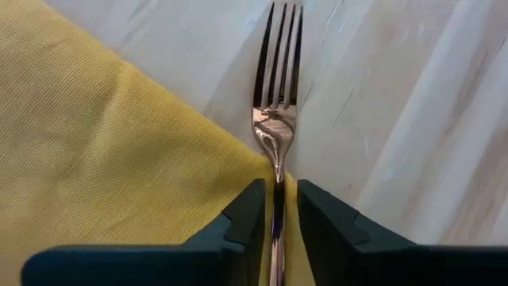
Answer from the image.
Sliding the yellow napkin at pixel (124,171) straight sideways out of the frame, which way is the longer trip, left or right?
Right

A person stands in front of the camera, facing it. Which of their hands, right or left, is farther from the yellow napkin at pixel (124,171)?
Left

